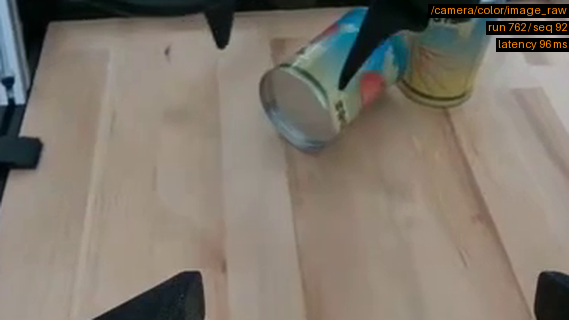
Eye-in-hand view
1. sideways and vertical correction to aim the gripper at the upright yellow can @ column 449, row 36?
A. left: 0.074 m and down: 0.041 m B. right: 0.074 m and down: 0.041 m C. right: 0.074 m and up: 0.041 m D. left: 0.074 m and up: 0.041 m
C
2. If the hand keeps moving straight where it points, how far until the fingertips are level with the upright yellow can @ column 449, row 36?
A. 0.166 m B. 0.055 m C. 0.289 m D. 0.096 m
C
